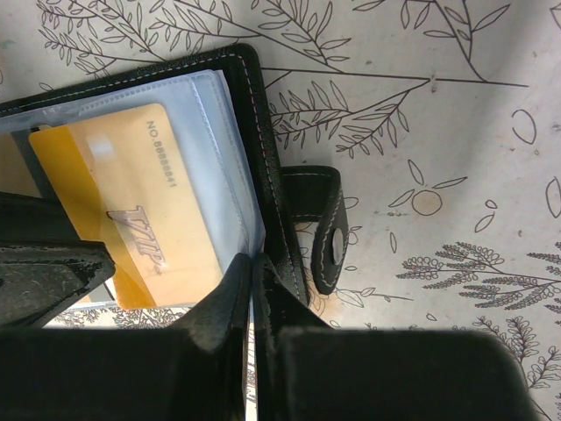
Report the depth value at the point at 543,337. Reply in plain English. The picture puts the point at 543,337 at a depth of 140 millimetres.
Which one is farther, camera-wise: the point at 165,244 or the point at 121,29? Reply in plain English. Comparing the point at 165,244 with the point at 121,29, the object at greater depth is the point at 165,244.
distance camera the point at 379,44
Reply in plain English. The camera sees the point at 379,44 at a depth of 108 millimetres.
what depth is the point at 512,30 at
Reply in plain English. The distance between the lens and the point at 512,30 is 100 millimetres.
